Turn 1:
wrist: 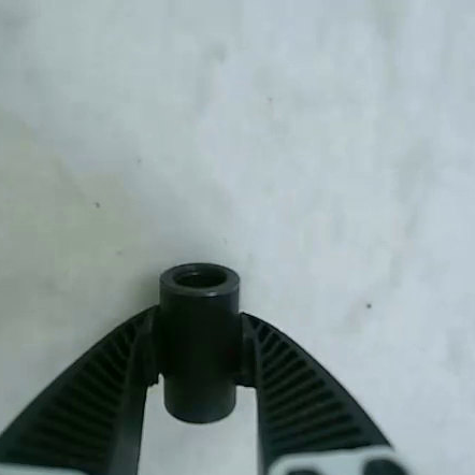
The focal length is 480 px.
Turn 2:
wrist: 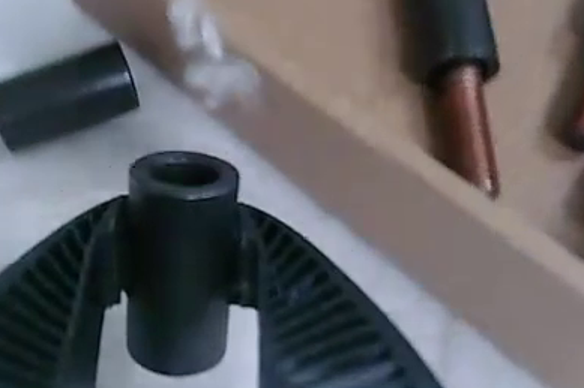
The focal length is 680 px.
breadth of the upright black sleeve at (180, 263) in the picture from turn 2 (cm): 2
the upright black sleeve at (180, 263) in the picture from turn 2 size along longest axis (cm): 4
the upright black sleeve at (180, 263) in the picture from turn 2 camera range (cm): 11
